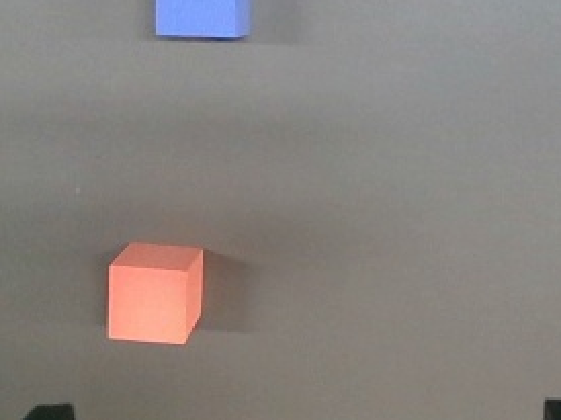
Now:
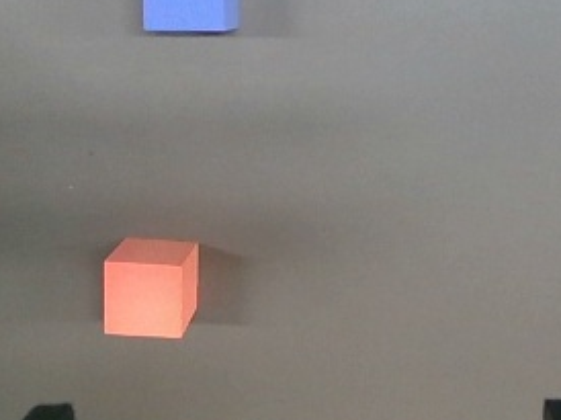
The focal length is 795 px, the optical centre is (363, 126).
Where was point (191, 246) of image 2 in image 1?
[196, 252]
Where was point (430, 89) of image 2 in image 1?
[440, 99]
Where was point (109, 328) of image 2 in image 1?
[113, 333]
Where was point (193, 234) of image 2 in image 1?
[198, 240]
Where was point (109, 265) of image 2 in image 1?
[114, 269]
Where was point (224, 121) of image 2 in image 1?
[232, 127]
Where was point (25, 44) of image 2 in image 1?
[35, 45]
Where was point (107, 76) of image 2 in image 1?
[116, 80]
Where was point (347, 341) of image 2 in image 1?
[350, 349]
